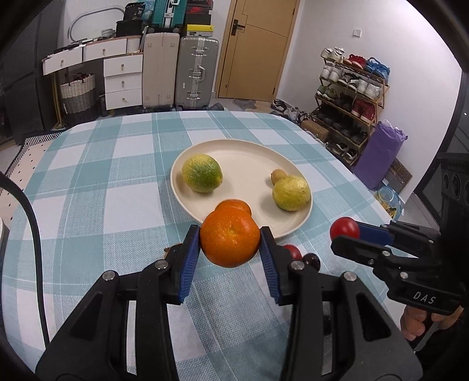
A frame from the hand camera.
In a depth map coloured red for near and blue for far, would the green-yellow citrus be redder than the orange near (230, 241)?
=> no
Pulled directly away from the camera, would the green-yellow citrus lead the way ahead of the orange near (230, 241)?
=> yes
After a horizontal flip of the picture, would the green-yellow citrus sit further to the right or left than the yellow lemon?
=> right
Sorting the green-yellow citrus and the orange near (230, 241) by pixel row counted from the top, smallest first, which ends up first in the list: the green-yellow citrus or the orange near (230, 241)?
=> the green-yellow citrus
If the green-yellow citrus were pushed toward the right edge of the photo, would it get horizontally farther from the yellow lemon?
=> no
Scanning the photo from top to bottom, which of the orange near (230, 241) or the green-yellow citrus would you reach last?
=> the orange
